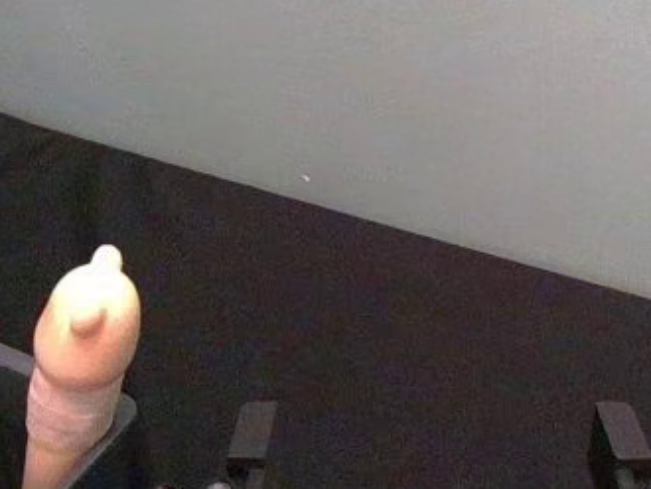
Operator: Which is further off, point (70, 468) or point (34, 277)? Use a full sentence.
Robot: In this photo, of point (70, 468) and point (34, 277), the more distant one is point (34, 277).
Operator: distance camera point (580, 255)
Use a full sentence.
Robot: In this image, the depth of point (580, 255) is roughly 0.416 m.
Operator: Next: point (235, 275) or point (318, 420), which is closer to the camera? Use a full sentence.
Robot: Looking at point (235, 275) and point (318, 420), what sits nearer the lens is point (318, 420).
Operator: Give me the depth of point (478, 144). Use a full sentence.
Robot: The depth of point (478, 144) is 0.410 m.
